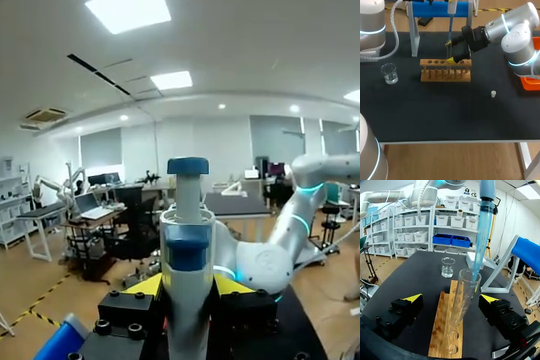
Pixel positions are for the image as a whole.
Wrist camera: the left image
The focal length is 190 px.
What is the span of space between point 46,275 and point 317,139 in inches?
279.97

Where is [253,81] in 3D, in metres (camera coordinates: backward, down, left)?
(-2.880, -1.744, -1.243)

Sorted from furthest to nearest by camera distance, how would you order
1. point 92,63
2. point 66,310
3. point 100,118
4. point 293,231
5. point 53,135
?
1. point 53,135
2. point 100,118
3. point 92,63
4. point 66,310
5. point 293,231

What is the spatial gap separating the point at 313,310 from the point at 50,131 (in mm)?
5908

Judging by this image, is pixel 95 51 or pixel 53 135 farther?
pixel 53 135

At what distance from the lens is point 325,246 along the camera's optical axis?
2033 mm

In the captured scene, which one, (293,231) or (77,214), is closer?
(293,231)

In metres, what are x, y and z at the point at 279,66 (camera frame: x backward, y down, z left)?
(-2.207, -1.703, -1.405)

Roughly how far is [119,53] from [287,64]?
86.32 inches

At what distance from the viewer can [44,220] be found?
410.5cm

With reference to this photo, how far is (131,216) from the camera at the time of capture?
6.297 feet

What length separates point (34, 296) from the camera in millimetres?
1434

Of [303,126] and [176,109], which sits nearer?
[176,109]

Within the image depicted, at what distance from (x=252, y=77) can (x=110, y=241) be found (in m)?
3.095

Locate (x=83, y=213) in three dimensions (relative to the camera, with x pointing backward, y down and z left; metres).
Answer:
(-2.020, 0.364, 1.121)

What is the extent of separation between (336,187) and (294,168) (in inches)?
82.73

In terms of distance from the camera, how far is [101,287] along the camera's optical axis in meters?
1.768

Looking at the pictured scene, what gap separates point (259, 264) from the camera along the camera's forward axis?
28.2 centimetres

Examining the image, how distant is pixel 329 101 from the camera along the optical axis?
3059 mm

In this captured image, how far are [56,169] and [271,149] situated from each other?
624.3 centimetres

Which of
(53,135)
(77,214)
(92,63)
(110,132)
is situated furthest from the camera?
(110,132)

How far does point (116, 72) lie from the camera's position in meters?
2.320

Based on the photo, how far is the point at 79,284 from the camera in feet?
5.904
